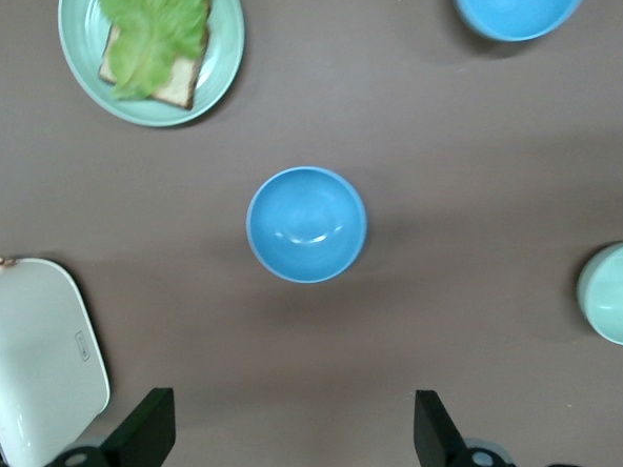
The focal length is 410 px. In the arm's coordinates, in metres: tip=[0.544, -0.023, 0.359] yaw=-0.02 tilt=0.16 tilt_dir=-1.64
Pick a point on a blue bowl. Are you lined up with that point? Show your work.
Blue bowl: pixel (305, 219)
Where the gripper would land: (315, 223)
Error right in the image ≈ -0.011 m
Error up in the image ≈ 0.006 m
Image right, in the arm's axes = (cos(yaw), sin(yaw)) = (cos(-0.02), sin(-0.02)) = (1.000, -0.020)
Image up, in the arm's axes = (-sin(yaw), cos(yaw)) = (0.020, 1.000)
Move = error right × image right + error up × image up = -0.011 × (1.000, -0.020) + 0.006 × (0.020, 1.000) = (-0.011, 0.006) m
Goal = tip + move = (0.544, -0.023) + (-0.011, 0.006) = (0.533, -0.017) m
Distance to move = √((-0.011)² + 0.006²) = 0.013 m
Lined up (within 0.02 m)? 0.013 < 0.02, so yes
